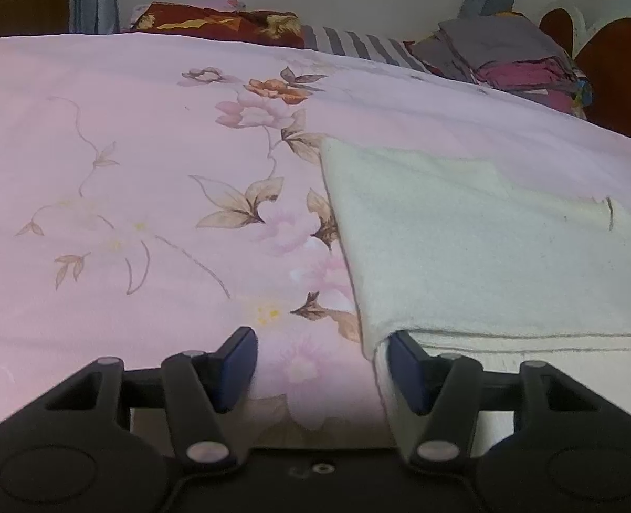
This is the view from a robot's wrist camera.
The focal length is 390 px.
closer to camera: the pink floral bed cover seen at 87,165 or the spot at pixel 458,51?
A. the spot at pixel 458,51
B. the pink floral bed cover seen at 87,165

B

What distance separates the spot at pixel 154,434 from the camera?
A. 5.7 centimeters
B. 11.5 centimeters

B

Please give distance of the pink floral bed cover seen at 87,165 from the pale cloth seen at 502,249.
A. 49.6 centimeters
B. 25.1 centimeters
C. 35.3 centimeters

B

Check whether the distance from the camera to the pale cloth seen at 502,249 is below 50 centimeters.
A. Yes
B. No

A

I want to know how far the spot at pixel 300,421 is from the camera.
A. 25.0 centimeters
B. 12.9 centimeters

B

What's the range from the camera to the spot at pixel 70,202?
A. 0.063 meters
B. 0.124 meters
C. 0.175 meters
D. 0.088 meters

C

